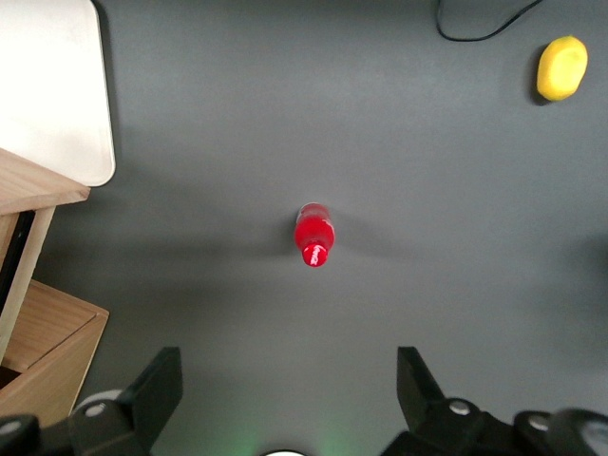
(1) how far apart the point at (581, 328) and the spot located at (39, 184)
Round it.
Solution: 82 cm
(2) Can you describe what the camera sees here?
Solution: A grey surface has a small red bottle-like object near the middle and a yellow object towards the top right, with a thin black cable at the top edge. On the left are a pale flat panel with rounded corners and some light wooden pieces. Black gripper parts show along the bottom edge.
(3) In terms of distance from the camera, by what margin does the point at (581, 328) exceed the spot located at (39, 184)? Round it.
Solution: 28 cm
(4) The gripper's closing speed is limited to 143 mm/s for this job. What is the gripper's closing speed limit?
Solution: 143 mm/s
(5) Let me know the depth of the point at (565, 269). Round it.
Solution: 61 cm
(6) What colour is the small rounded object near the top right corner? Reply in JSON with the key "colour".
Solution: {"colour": "yellow"}
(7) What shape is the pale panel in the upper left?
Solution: It is flat with straight edges and a rounded corner.
